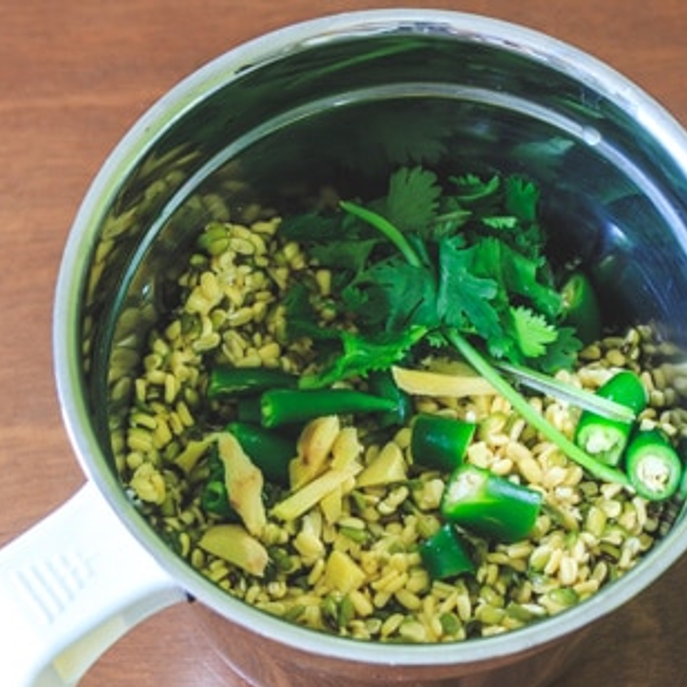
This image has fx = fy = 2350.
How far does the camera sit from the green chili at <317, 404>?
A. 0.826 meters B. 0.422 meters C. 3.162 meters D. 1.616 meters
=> B. 0.422 meters
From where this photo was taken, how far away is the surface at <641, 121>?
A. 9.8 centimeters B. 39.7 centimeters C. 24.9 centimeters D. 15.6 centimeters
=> B. 39.7 centimeters
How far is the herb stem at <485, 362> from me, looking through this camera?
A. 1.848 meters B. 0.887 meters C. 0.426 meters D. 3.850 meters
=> C. 0.426 meters
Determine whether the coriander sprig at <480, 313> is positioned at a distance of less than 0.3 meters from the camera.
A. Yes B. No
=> B. No
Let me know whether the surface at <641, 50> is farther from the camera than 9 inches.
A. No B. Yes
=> B. Yes
